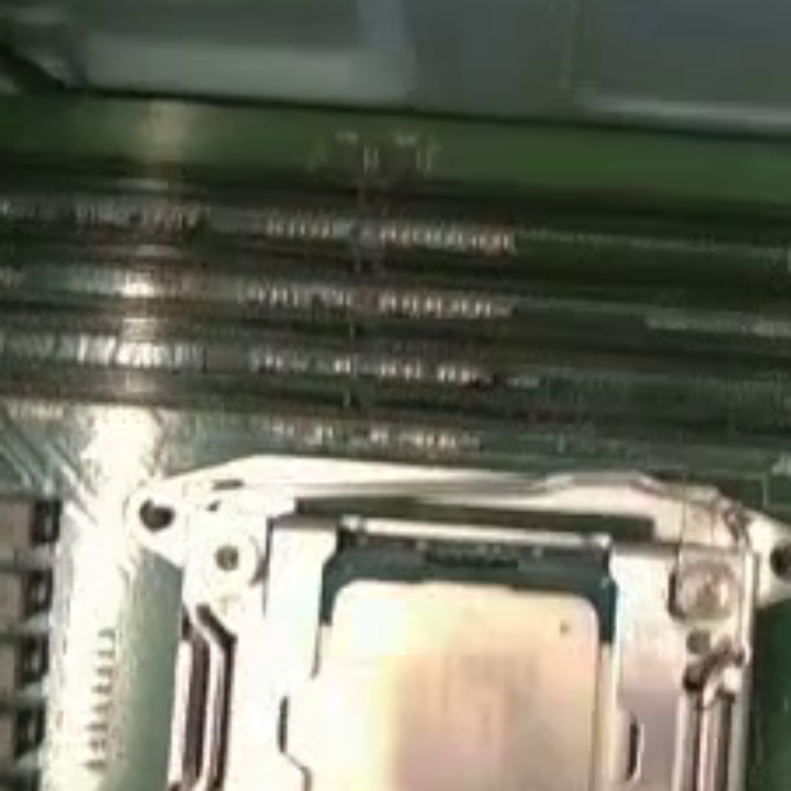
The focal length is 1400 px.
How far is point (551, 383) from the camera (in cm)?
20.7
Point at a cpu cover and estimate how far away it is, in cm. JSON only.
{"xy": [715, 659], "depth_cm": 20.1}
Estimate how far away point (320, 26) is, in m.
0.185
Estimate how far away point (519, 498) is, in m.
0.204
